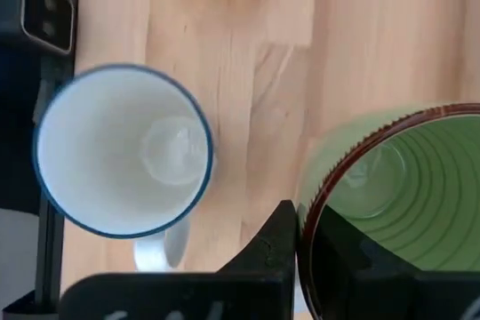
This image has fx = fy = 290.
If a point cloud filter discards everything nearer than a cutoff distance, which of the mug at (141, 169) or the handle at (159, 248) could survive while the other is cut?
The mug

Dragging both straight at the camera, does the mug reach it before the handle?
No

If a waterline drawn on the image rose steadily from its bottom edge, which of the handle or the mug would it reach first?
The handle

